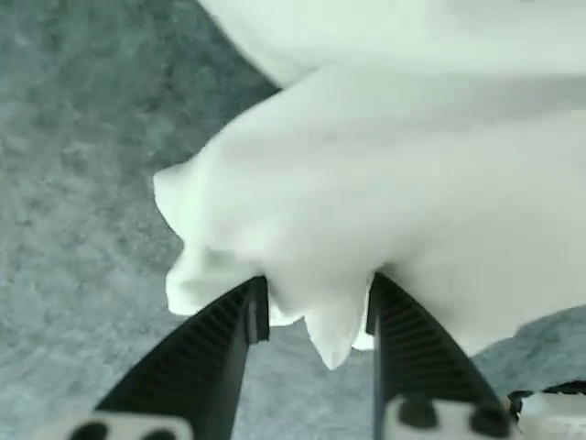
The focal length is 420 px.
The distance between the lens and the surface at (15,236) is 11.5 cm.
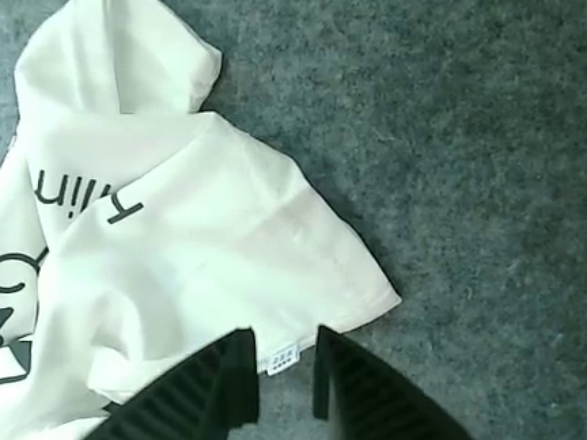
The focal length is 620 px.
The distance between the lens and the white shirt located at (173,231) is 21.2 cm.
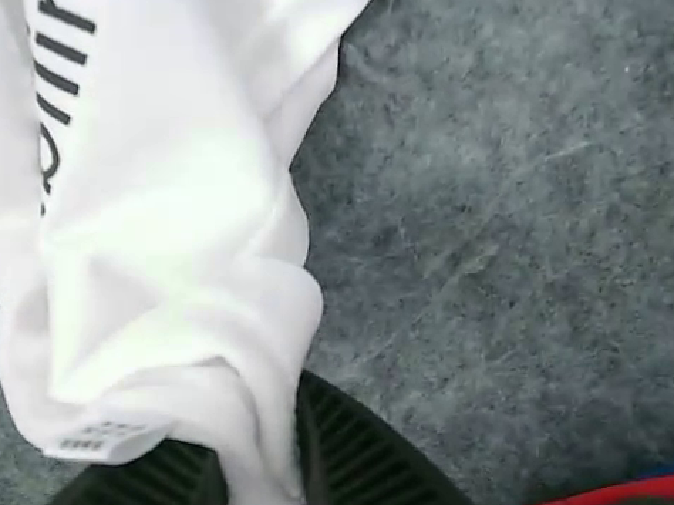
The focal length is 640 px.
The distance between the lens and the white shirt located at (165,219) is 13.0 cm.
